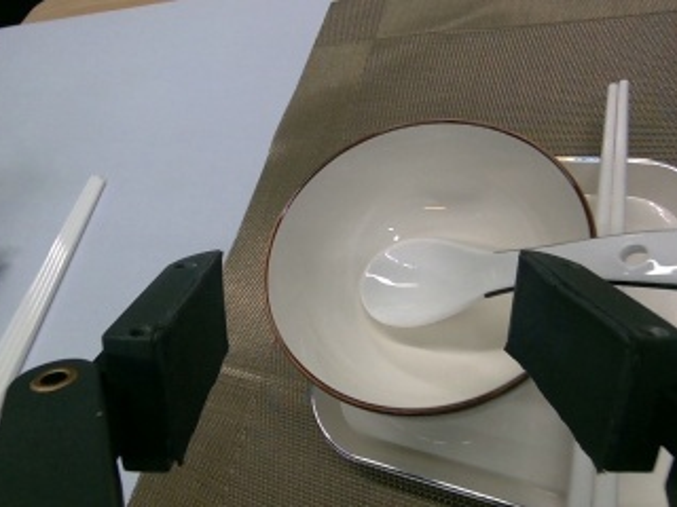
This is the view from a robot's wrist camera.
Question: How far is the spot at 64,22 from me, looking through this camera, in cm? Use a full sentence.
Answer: Relative to the camera, the spot at 64,22 sits at a depth of 51.5 cm.

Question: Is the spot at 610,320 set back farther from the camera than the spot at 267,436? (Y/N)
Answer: N

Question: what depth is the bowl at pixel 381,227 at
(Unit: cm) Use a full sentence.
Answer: The bowl at pixel 381,227 lies at roughly 21.2 cm from the camera.

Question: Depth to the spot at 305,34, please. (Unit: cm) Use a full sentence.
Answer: The estimated depth of the spot at 305,34 from the camera is 35.7 cm.

